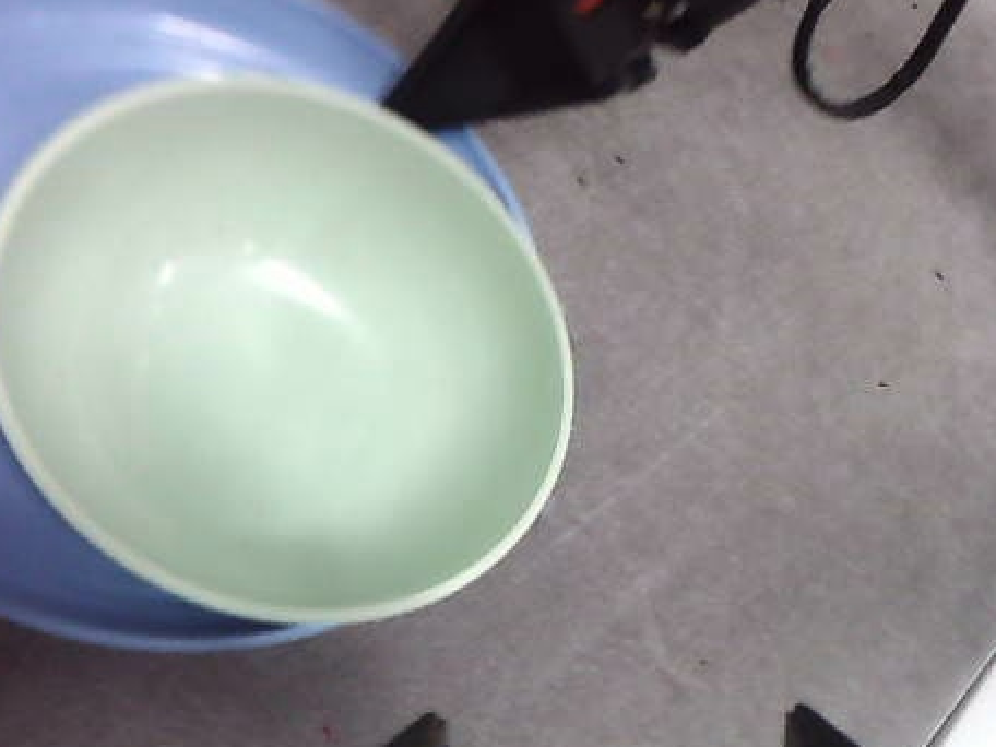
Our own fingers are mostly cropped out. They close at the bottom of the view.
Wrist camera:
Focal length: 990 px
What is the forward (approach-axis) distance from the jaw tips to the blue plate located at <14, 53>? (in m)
Approximately 0.189 metres
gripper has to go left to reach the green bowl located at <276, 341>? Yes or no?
Yes
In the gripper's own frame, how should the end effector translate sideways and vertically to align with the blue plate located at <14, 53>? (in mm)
Left: 165 millimetres / up: 91 millimetres
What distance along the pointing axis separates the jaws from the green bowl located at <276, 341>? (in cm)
Approximately 18.1 centimetres
